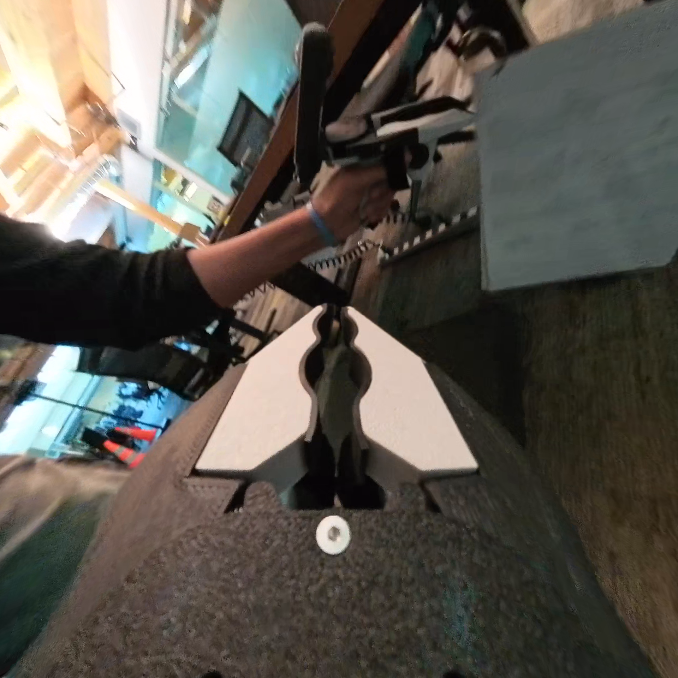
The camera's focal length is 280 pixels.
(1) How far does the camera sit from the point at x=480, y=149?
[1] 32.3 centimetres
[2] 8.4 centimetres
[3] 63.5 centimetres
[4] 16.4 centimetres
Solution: 1
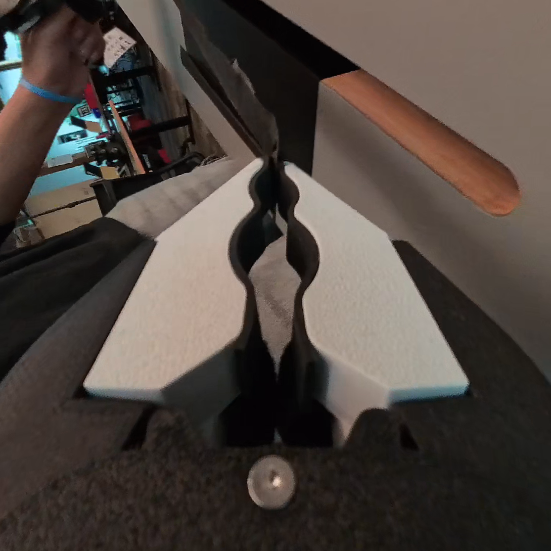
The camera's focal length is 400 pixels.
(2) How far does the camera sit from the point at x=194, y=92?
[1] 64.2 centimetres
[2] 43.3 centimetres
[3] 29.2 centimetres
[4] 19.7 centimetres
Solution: 2
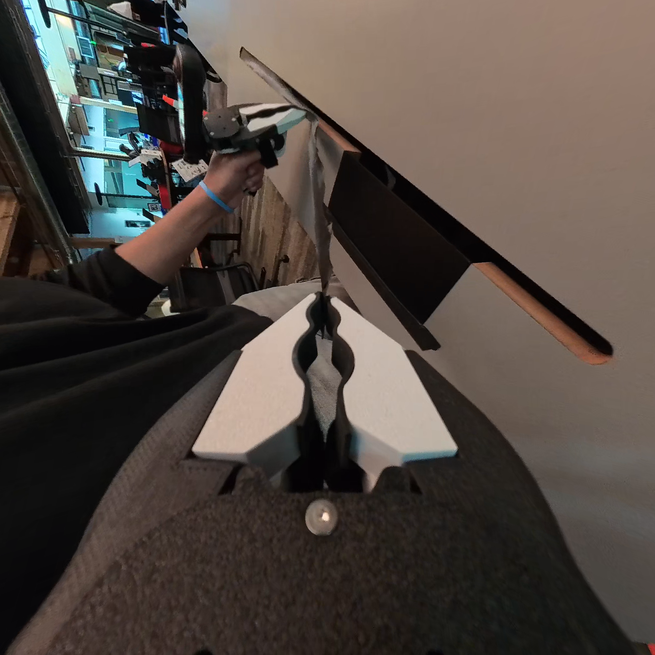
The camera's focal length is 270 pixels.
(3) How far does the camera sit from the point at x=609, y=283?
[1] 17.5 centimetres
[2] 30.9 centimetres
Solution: 1
